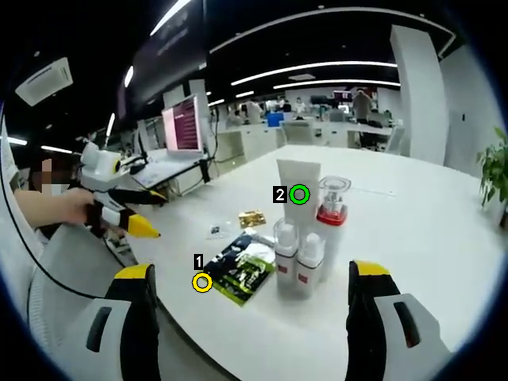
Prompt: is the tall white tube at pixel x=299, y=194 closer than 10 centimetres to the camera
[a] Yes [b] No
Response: b

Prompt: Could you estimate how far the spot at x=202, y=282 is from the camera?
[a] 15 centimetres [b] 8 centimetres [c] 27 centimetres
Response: c

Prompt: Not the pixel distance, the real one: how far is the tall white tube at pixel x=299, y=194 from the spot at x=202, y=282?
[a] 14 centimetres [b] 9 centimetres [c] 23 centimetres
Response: c

